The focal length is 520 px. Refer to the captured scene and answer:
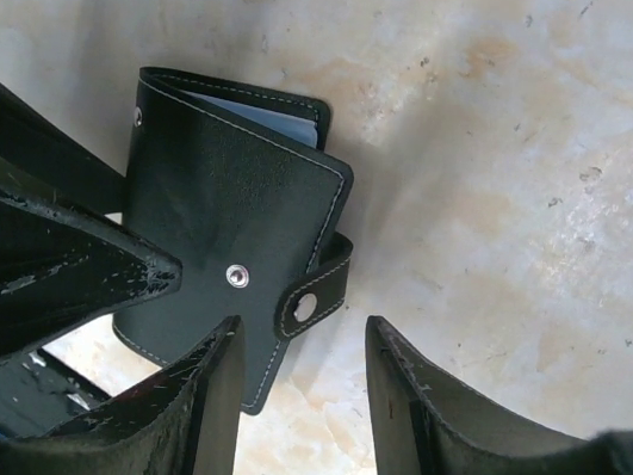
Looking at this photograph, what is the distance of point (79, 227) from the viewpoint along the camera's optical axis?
13.7 cm

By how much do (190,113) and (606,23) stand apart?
12.7cm

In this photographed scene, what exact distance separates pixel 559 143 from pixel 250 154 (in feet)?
0.316

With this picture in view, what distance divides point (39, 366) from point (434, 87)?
0.734 feet

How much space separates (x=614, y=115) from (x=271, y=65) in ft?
0.358

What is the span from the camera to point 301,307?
15.9 centimetres

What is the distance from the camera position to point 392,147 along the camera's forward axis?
0.570 feet

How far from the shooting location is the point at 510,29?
15.4 cm

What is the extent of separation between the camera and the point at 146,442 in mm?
62

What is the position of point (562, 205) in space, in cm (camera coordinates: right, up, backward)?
(7.8, 1.0, -16.4)

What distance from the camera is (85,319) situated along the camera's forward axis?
15.5cm

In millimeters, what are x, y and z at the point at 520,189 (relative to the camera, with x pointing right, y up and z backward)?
(66, 15, -166)

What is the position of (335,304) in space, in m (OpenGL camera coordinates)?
(0.007, -0.023, -0.178)

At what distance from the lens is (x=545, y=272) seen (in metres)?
0.171

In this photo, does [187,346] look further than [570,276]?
Yes

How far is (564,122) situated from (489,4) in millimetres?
42

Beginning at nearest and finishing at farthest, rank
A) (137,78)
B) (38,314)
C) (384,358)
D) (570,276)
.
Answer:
(384,358), (38,314), (570,276), (137,78)

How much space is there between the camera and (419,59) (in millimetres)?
163

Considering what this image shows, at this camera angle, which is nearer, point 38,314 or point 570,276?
point 38,314

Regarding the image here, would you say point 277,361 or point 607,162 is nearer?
point 607,162

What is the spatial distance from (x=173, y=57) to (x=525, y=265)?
0.468ft

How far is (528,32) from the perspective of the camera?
153mm

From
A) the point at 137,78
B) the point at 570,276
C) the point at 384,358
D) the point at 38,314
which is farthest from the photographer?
the point at 137,78
